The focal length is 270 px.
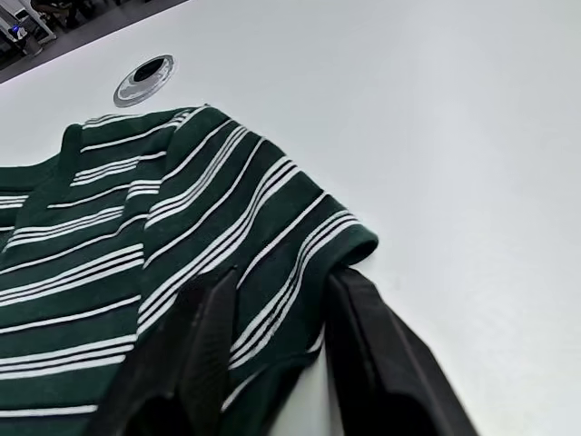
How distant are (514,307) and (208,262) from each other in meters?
0.106

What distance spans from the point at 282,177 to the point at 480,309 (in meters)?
0.085

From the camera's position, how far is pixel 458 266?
0.310 ft

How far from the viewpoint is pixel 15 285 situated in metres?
0.136

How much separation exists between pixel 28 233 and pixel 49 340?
0.077m

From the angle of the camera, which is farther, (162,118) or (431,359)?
(162,118)

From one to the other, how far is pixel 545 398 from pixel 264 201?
10.6 cm

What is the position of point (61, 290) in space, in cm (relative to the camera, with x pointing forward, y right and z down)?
(12.4, -10.2, 2.4)

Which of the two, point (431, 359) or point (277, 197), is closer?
point (431, 359)

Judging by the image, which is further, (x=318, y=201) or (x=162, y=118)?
(x=162, y=118)

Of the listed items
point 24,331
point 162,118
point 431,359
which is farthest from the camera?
point 162,118

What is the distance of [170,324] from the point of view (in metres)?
0.064

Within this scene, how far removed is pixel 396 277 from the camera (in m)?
0.098

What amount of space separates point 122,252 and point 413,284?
12.2 centimetres

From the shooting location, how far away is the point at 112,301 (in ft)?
0.373

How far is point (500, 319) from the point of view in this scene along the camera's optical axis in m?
0.084

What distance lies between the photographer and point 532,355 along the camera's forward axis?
7.7 cm

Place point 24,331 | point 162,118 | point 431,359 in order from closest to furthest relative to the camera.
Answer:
point 431,359 → point 24,331 → point 162,118

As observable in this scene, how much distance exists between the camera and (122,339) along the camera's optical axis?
0.105 metres

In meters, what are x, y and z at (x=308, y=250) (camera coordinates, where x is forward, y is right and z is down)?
(0.096, 0.007, 0.005)

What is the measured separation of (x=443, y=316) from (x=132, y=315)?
0.113 meters

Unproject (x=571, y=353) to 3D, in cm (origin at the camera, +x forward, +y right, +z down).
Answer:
(7.5, 7.9, 3.3)

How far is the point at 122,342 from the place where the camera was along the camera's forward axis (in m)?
0.104
